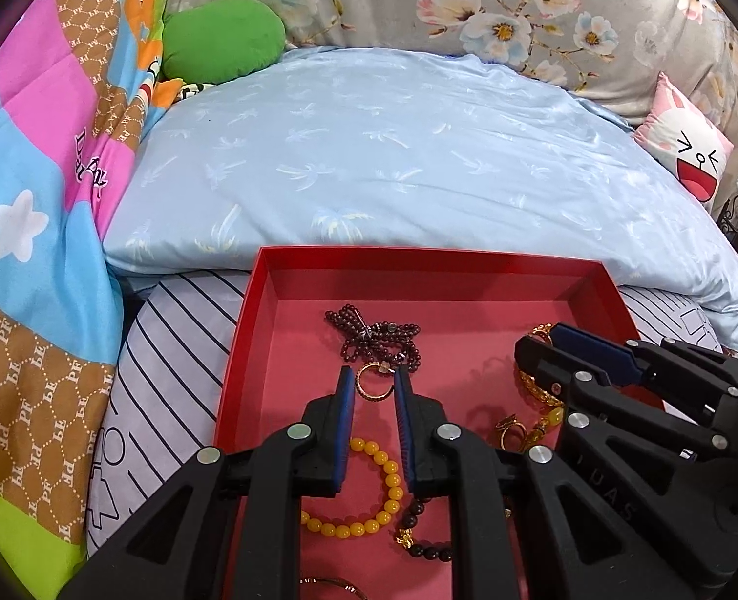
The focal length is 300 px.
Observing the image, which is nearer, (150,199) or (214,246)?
(214,246)

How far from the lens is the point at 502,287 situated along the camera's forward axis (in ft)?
0.638

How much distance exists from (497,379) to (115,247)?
0.309 m

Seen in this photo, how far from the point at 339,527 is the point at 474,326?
0.150 metres

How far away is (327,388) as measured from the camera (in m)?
0.167

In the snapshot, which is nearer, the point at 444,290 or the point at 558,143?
the point at 444,290

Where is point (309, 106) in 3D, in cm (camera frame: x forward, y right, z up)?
(34.3, -8.1, 26.3)

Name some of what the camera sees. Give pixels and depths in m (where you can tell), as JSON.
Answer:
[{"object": "large pale blue pillow", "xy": [411, 164], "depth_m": 0.252}, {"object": "bright patchwork quilt", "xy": [45, 213]}, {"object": "green plush cushion", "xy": [223, 39]}]

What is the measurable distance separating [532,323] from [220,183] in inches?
10.69

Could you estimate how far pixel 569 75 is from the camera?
0.603m

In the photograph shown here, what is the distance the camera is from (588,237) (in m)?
0.215

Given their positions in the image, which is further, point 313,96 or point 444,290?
point 313,96

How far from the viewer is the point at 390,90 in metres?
0.409

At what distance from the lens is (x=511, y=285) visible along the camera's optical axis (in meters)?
0.193

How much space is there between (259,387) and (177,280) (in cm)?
12.7

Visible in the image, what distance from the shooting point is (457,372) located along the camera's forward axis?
0.176 meters

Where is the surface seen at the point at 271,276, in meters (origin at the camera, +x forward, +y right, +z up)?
(0.182, -0.061, 0.014)

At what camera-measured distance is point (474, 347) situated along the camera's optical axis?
0.185 meters
